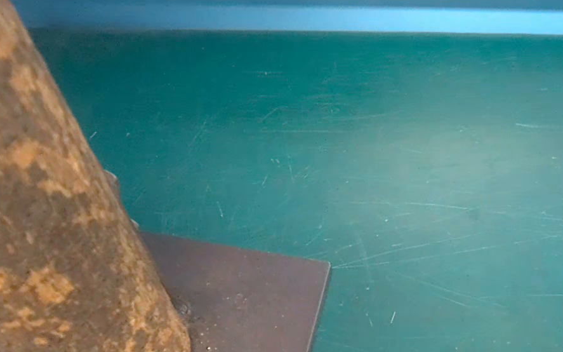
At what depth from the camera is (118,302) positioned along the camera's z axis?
12.7cm

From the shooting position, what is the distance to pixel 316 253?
20.5cm

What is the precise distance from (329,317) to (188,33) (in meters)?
0.259

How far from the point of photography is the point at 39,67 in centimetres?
10.7

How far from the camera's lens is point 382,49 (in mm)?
336

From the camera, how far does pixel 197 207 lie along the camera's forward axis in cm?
23.4

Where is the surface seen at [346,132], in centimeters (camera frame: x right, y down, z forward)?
(4.1, -2.3, 27.0)

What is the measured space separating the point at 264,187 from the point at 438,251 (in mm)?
99

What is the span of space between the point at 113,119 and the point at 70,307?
0.194 metres

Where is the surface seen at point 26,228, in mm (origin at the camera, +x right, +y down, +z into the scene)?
(-54, 12, 103)

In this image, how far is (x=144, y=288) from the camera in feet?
0.451

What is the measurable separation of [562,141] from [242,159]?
19.6cm

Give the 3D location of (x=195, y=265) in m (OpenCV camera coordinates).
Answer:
(-0.039, 0.041, 0.206)

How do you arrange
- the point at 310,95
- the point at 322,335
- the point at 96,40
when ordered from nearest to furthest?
the point at 322,335 < the point at 310,95 < the point at 96,40

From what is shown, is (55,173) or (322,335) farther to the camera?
(322,335)

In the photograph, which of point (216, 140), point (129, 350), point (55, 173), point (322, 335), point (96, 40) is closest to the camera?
point (55, 173)

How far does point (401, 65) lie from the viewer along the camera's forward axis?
319 mm

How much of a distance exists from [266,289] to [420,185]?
10.2 cm

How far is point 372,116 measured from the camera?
27.9 cm

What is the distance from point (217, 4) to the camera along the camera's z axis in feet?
1.269

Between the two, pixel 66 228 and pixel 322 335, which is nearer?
pixel 66 228

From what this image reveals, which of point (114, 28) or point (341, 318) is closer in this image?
point (341, 318)

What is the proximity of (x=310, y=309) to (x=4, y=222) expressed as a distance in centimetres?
11.8
